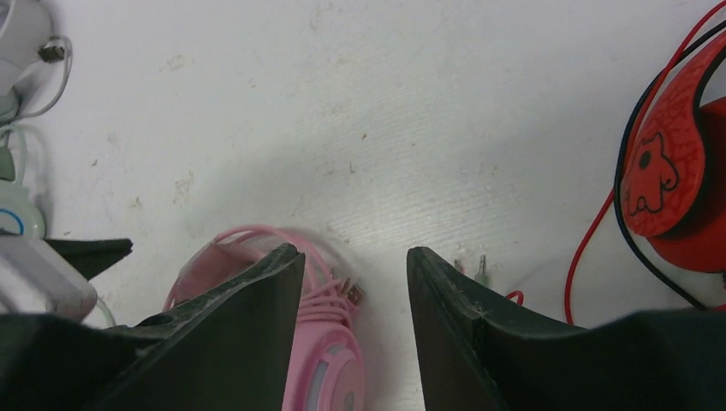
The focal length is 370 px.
Along the depth axis, point (111, 39) lies beyond point (698, 65) by 276 mm.
Along the depth axis, point (439, 79) lies beyond point (595, 240) by 53 mm.
Point (647, 108) lies at a distance from point (111, 39) of about 557 mm.
The estimated depth of point (647, 108) from the camera is 229 mm.
